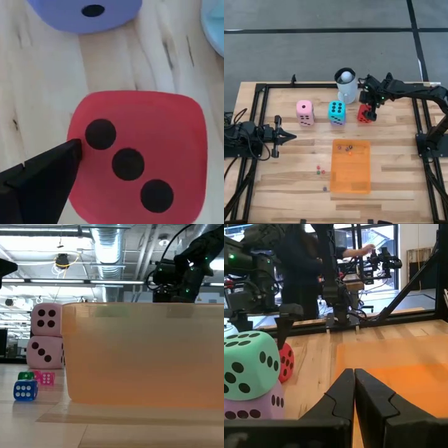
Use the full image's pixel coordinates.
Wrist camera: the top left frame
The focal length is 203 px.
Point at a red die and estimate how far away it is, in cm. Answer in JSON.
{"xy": [138, 156], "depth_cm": 10.8}
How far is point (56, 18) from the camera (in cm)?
15.6
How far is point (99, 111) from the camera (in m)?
0.11
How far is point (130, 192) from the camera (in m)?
0.11
